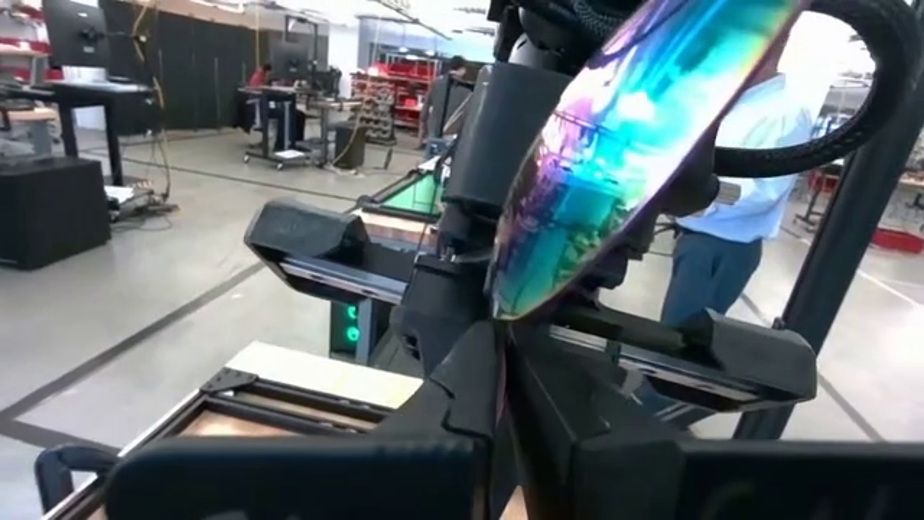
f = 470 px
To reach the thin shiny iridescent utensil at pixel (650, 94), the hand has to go right.
